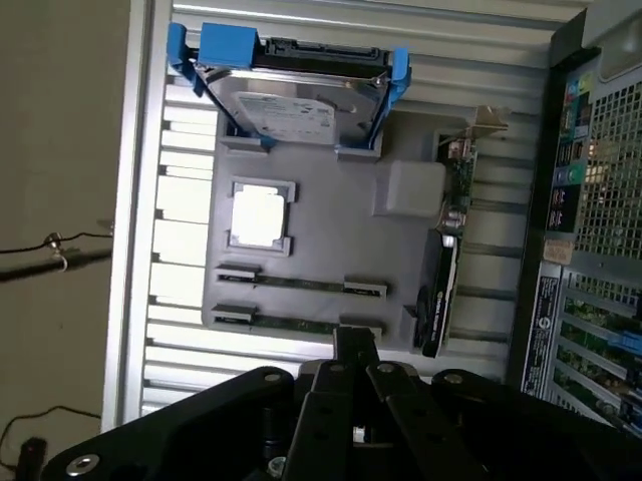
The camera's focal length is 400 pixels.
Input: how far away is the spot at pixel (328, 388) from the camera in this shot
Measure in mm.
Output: 102 millimetres
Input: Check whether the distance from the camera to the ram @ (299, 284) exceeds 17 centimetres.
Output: yes
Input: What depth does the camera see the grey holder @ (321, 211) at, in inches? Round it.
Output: 14 inches
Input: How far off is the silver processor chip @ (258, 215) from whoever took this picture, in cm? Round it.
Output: 33 centimetres
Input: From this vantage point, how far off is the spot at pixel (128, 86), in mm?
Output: 347 millimetres
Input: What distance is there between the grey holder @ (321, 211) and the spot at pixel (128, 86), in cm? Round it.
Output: 20 centimetres
